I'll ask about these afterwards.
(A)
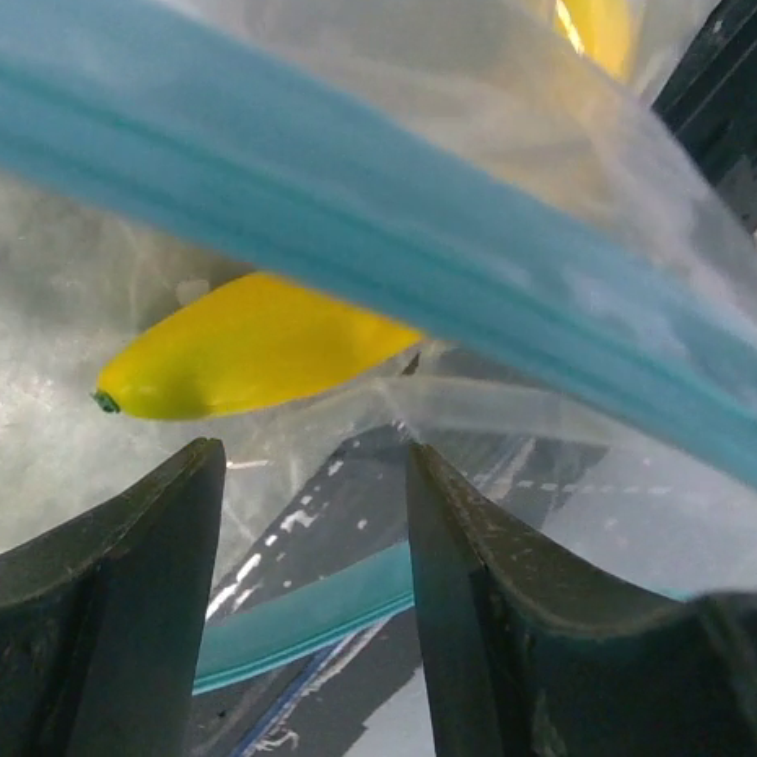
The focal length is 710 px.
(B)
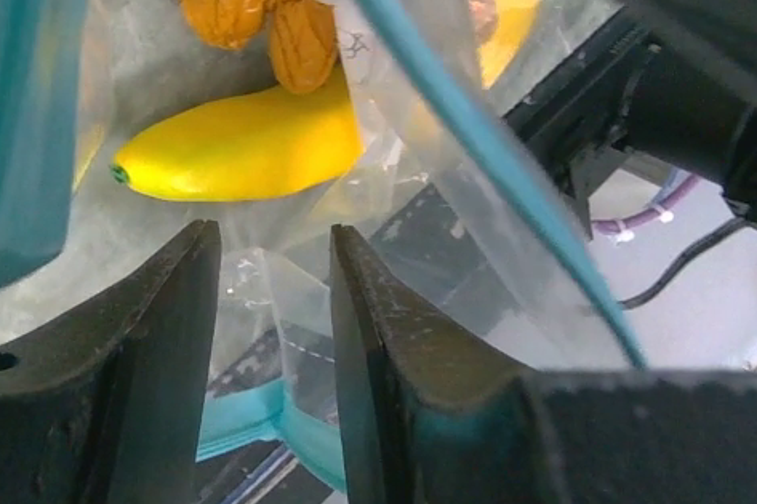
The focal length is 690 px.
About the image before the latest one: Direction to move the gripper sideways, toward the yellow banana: left.
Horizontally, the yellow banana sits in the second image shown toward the left.
